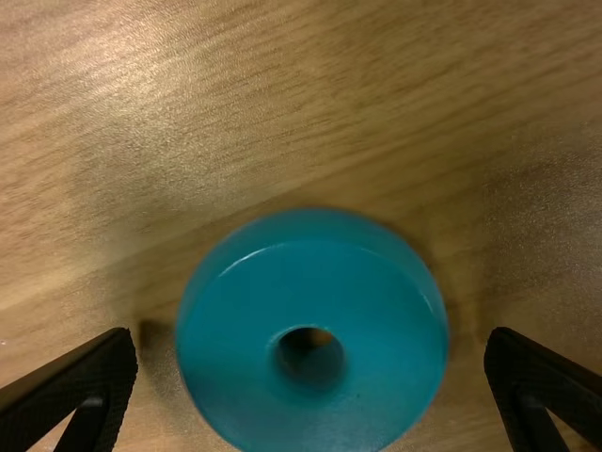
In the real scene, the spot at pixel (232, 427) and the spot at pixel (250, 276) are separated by 1.5 inches, point to point.
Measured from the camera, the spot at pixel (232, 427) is 3.3 inches away.
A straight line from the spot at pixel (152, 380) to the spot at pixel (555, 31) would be 5.2 inches long.
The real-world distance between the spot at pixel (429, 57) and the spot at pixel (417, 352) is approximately 2.6 inches.
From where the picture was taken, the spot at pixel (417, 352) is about 3.1 inches away.
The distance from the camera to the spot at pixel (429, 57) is 3.2 inches.
